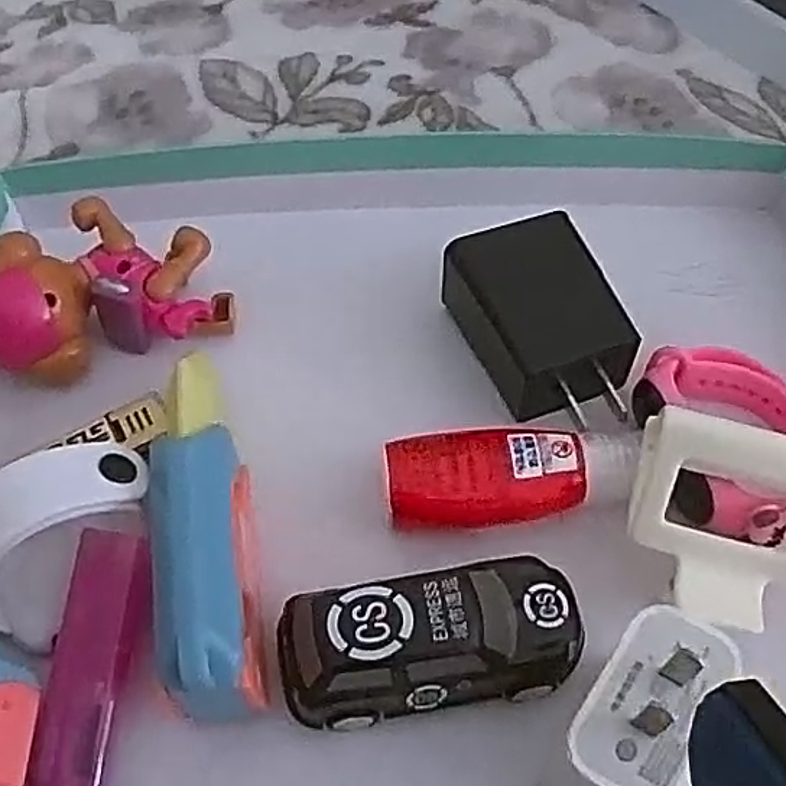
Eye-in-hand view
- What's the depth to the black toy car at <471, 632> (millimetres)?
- Roughly 193 millimetres
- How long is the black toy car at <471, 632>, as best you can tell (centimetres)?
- Roughly 7.2 centimetres
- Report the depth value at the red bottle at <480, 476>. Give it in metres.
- Roughly 0.222 metres
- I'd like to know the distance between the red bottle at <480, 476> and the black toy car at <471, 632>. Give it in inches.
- Roughly 1.8 inches
